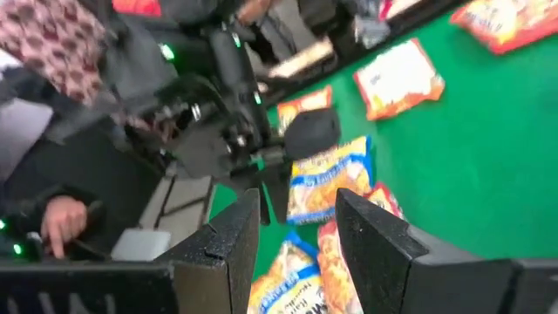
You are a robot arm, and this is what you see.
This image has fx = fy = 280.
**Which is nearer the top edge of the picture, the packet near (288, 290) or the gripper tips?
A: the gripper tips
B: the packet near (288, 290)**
A

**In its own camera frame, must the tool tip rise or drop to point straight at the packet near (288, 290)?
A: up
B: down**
B

